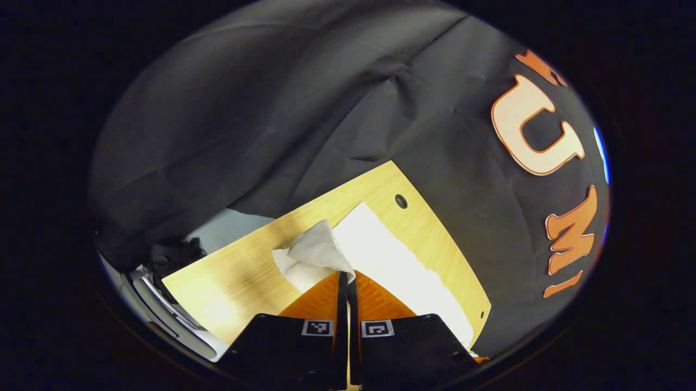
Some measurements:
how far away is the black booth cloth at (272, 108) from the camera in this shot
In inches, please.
14.3
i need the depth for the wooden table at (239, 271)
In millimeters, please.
207
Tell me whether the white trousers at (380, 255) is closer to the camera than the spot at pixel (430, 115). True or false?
true
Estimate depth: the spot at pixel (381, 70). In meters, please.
0.360
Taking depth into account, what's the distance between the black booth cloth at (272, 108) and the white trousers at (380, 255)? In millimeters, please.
492
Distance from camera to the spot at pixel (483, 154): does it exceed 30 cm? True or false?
true
